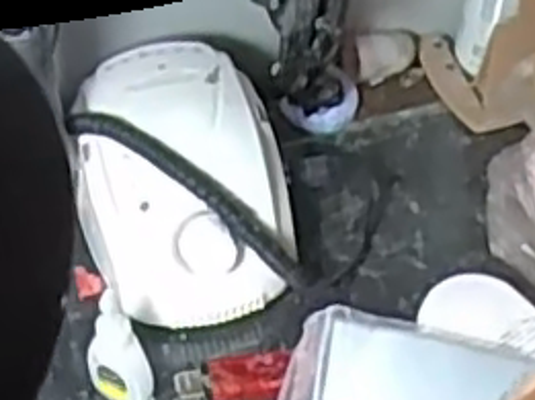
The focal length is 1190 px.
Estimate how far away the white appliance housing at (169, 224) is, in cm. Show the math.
Edge pixels: (179, 40), (179, 330)
Physical size ≈ 15.6 cm
Apparent size = 330 - 40 = 290 px
Distance = focal length · physical size / apparent size = 1190 · 15.6 / 290 = 64.0 cm
